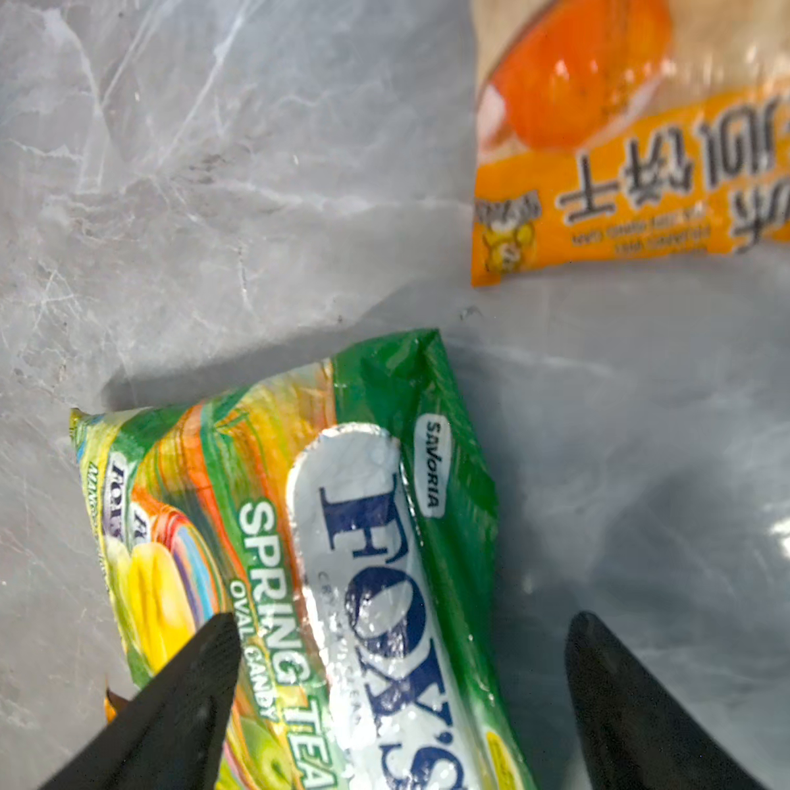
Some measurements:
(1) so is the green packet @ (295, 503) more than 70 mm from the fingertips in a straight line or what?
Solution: no
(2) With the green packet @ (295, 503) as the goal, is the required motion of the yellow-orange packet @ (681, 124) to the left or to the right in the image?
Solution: left
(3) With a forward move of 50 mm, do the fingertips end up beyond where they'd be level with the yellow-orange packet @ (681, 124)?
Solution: yes
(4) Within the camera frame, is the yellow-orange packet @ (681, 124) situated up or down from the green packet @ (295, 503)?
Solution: up
